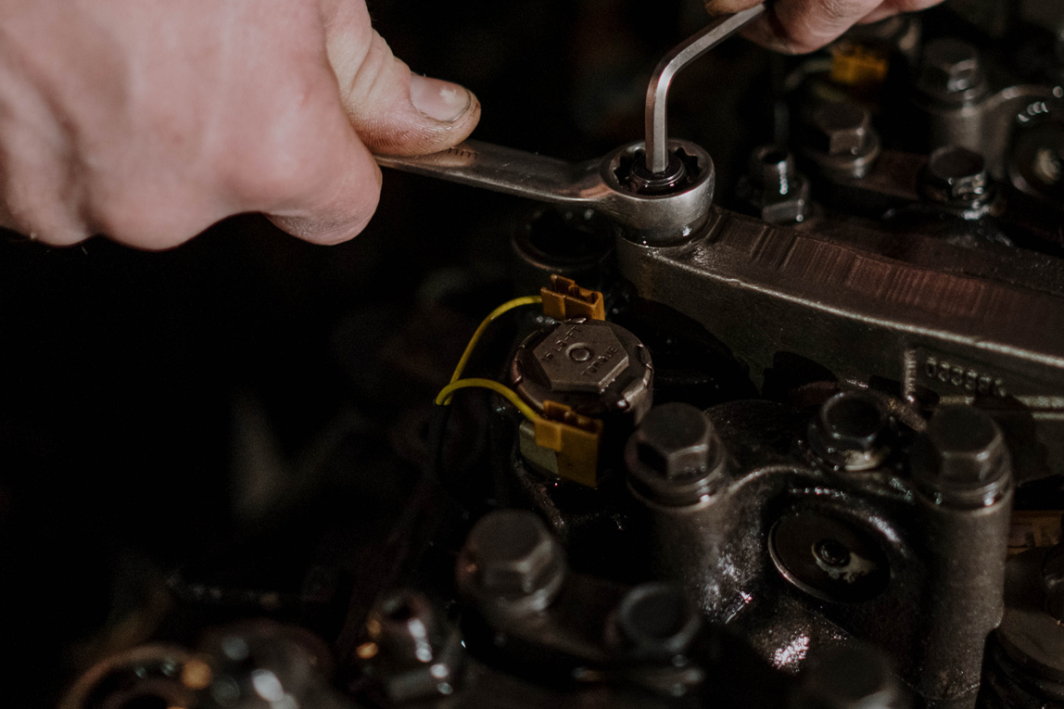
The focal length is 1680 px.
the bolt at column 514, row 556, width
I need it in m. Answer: about 0.023 meters
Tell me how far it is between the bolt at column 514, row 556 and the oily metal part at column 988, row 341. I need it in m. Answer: about 0.123 meters
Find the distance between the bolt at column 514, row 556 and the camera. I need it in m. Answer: about 0.371 meters
